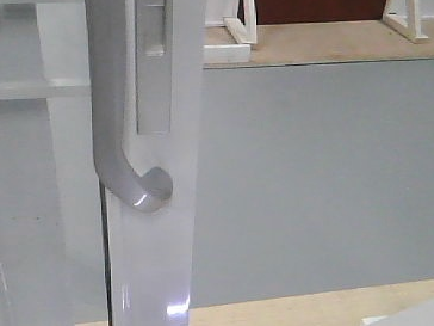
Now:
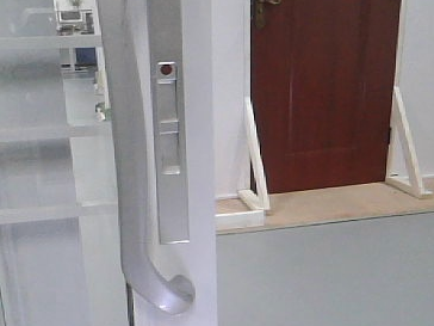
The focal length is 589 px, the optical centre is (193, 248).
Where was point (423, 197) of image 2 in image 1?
[419, 42]
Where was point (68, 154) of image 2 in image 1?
[34, 21]
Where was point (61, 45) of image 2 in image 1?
out of view
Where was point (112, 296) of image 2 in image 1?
[84, 182]
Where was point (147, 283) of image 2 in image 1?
[121, 182]
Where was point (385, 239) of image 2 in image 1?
[373, 87]
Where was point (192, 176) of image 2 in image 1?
[177, 59]
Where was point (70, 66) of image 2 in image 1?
out of view
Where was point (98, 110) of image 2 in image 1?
out of view
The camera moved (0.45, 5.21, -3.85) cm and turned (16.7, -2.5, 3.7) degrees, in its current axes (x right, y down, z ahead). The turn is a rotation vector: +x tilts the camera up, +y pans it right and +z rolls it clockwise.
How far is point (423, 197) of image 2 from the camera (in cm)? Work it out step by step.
Same point in image 1: (419, 42)
Lens distortion: small
Without the rotation = (419, 42) rotated by (-16.7, 2.5, -3.7) degrees = (427, 205)
Disparity in y = 205 - 197 = 8 px, too small to triangulate
Depth by eye ≈ 323.2 cm
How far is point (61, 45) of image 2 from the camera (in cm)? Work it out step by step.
Same point in image 1: out of view, so can't triangulate
Depth by eye ≈ 45.2 cm
